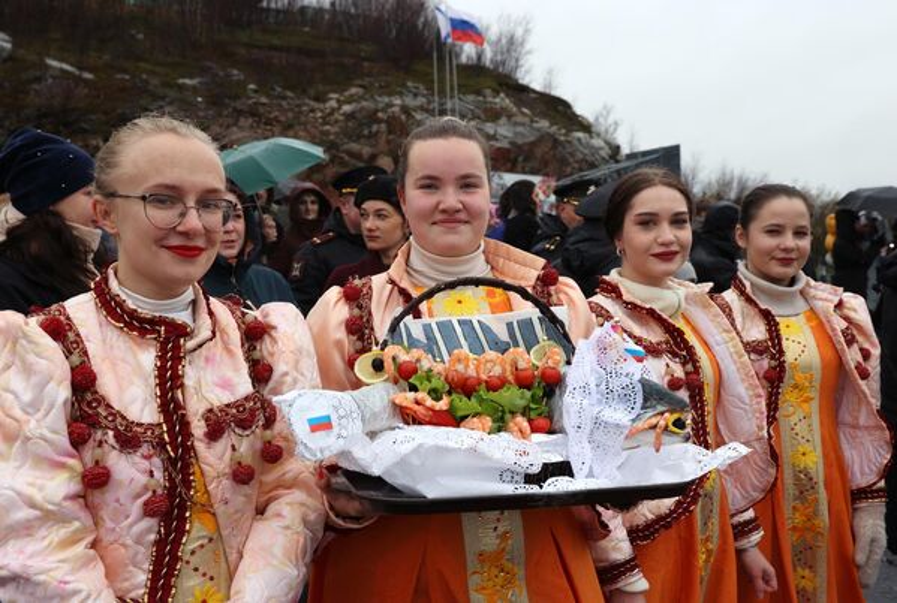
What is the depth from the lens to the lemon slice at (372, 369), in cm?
190.0
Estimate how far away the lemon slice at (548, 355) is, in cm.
195.5
